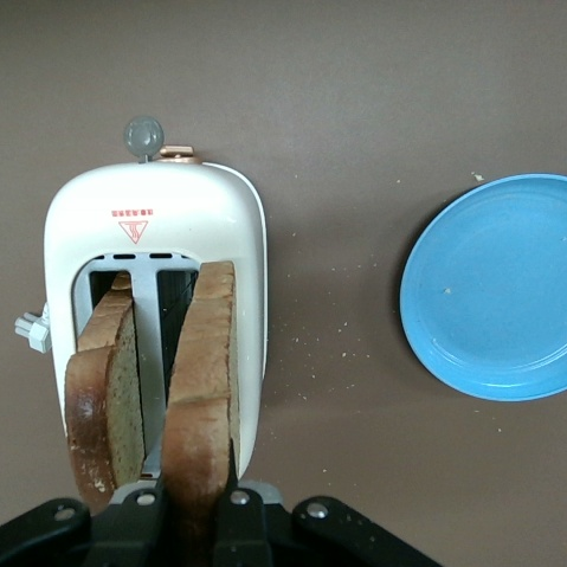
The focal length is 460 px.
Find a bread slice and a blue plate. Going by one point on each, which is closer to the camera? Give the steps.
Bread slice: pixel (102, 390), depth ~ 21.4 cm
Blue plate: pixel (504, 283), depth ~ 40.2 cm
Compare the depths: 21.4 < 40.2
Answer: bread slice
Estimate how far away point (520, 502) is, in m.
0.458
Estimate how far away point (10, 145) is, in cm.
41.5
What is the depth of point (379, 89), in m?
0.379
